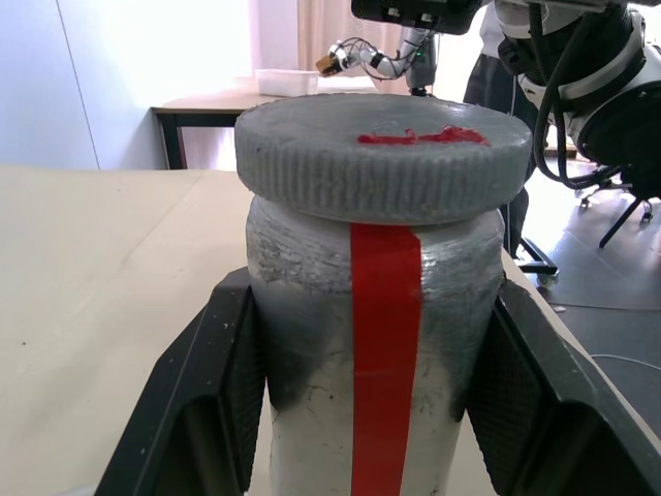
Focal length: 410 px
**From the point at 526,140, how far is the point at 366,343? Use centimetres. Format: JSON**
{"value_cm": 4.1}

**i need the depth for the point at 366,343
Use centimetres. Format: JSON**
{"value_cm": 6.3}

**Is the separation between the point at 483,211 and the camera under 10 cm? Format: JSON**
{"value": true}

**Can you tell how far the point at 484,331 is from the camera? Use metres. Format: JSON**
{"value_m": 0.071}

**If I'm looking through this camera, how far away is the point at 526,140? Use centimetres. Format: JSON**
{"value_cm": 6.4}

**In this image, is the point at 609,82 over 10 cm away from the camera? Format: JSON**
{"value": true}

